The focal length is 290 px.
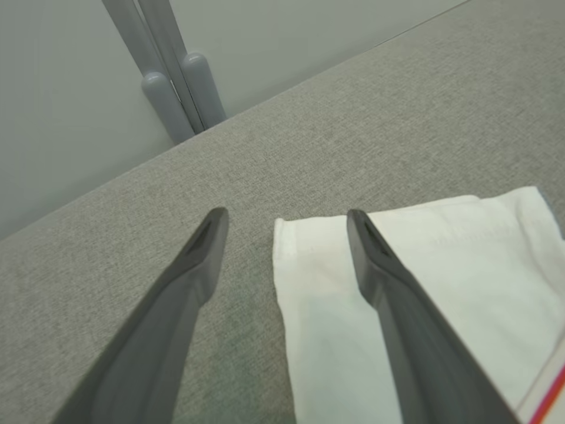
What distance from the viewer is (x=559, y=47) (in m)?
0.22

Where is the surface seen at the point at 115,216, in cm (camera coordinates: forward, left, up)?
(18.8, 11.1, -0.3)

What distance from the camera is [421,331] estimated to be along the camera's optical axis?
62 mm

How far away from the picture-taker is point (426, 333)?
0.06 metres

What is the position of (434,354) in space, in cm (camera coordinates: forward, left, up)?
(5.8, -3.1, -2.9)

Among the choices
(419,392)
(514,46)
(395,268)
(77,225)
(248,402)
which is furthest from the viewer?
(514,46)

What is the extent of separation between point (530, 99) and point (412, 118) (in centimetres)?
8.0

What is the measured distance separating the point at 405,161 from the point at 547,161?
0.08m

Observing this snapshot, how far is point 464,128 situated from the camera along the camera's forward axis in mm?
179

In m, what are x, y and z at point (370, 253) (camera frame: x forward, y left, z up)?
(0.083, -0.025, -0.012)

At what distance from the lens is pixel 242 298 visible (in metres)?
0.14

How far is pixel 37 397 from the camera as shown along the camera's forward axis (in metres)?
0.12

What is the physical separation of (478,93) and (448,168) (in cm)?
8.0

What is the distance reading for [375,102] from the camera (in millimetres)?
211

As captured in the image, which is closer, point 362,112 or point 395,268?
point 395,268

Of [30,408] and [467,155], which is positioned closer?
[30,408]

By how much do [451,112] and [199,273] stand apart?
0.637ft

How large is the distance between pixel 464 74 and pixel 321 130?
4.71 inches

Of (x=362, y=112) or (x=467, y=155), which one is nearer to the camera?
(x=467, y=155)

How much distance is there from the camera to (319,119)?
0.21m

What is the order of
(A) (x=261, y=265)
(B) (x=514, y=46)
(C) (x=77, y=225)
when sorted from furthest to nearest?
(B) (x=514, y=46) → (C) (x=77, y=225) → (A) (x=261, y=265)

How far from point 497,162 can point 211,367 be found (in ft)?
0.60

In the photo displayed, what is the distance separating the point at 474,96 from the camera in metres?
0.20
